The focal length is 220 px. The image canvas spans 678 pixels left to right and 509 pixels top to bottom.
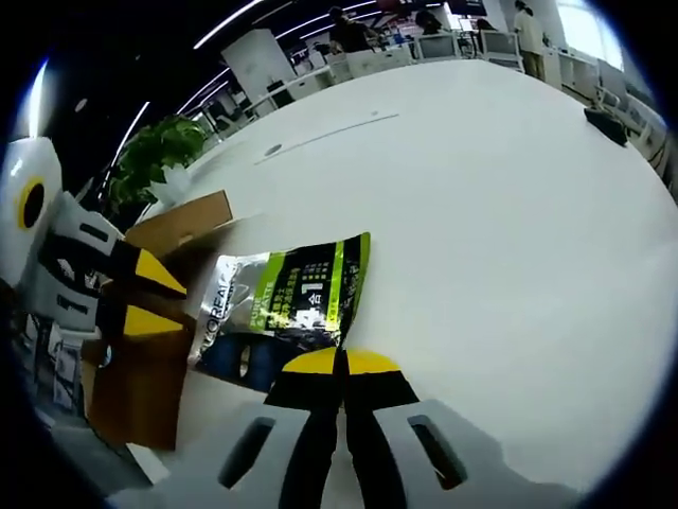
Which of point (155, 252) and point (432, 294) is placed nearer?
point (432, 294)

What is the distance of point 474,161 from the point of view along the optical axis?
177mm

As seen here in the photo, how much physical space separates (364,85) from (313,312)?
0.674 m

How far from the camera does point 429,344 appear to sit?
108mm

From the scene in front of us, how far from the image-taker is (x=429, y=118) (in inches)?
10.31

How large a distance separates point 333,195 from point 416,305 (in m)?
0.143

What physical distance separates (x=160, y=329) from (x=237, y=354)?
6.2cm

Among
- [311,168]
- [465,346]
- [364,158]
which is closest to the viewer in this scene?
[465,346]

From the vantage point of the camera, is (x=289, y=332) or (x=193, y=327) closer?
(x=289, y=332)

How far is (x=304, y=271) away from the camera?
171 millimetres

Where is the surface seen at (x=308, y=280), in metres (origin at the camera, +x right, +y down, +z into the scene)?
(-0.024, 0.022, 0.165)

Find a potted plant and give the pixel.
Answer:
(159, 159)

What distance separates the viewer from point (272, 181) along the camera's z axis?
0.308 m

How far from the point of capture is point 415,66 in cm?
57.8

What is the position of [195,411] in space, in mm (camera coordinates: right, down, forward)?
(-127, 141, 125)

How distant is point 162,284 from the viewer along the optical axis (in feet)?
0.387

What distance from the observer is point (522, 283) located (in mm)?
101

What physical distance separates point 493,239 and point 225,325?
217mm
